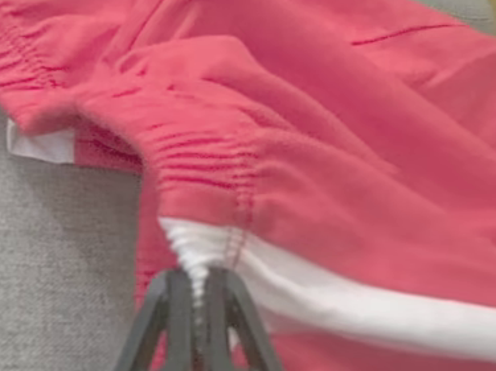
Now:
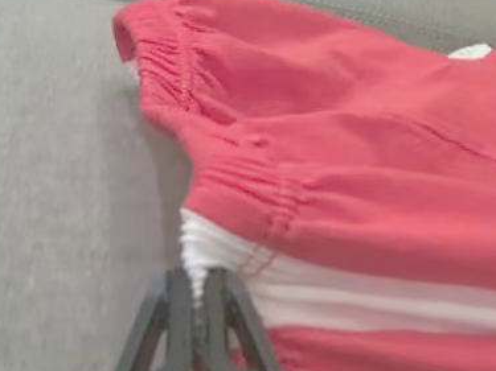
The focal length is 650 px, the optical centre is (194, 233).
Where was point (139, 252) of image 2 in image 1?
[47, 231]
